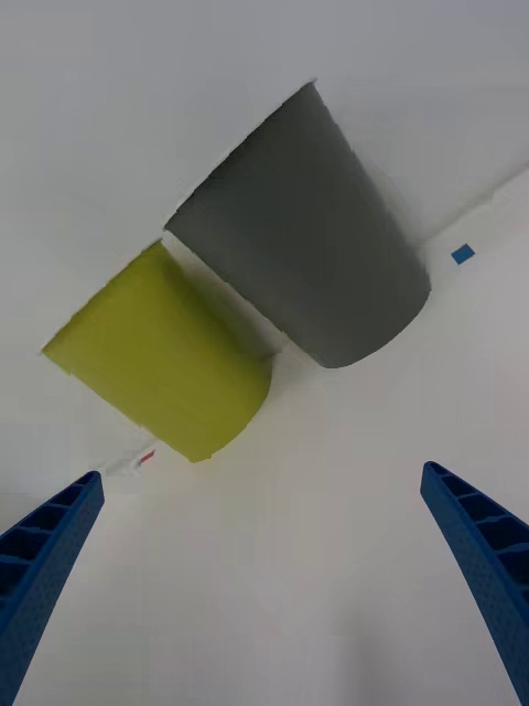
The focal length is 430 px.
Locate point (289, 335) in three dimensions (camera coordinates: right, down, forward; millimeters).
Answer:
(29, -20, 477)

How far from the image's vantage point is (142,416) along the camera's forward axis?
1.688ft

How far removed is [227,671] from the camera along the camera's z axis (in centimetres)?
26.8

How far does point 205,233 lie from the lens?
390 mm

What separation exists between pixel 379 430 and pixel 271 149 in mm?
240

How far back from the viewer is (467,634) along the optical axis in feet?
0.618

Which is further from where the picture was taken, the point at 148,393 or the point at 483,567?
the point at 148,393

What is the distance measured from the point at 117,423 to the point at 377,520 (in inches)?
22.65

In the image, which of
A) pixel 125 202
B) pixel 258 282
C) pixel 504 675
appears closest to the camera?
pixel 504 675

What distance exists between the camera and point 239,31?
0.463 m

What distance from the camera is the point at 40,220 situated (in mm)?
578

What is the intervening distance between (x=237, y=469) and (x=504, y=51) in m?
0.531

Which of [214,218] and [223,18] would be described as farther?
[223,18]

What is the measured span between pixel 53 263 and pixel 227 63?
34.8 centimetres

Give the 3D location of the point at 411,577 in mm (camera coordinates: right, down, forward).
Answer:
(79, 118, 227)

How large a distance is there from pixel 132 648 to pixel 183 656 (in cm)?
7.8

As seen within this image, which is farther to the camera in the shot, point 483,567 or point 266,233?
point 266,233

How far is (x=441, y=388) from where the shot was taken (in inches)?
12.70

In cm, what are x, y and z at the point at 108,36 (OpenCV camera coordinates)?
(-17.0, -34.9, 47.1)

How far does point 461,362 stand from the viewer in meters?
0.330

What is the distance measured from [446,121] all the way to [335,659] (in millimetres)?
537

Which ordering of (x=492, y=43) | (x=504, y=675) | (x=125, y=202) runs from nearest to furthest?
1. (x=504, y=675)
2. (x=492, y=43)
3. (x=125, y=202)

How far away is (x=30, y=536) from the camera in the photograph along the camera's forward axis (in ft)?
0.395
